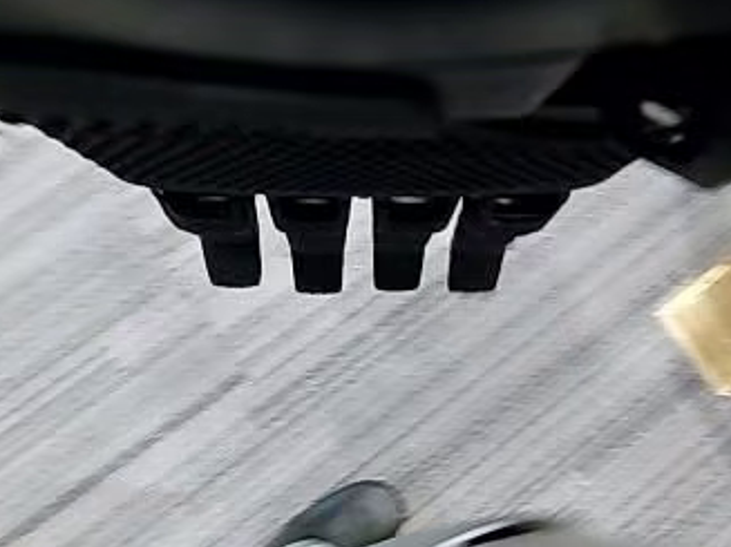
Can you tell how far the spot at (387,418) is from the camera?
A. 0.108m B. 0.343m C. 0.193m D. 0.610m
D
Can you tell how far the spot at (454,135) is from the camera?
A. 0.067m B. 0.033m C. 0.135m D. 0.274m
A
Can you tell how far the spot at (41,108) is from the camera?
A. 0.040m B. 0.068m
B
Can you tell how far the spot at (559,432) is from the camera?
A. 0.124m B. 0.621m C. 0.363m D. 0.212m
B
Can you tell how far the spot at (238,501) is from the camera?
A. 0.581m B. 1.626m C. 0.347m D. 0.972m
A
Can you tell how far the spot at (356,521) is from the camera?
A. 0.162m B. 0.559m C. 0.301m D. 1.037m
B
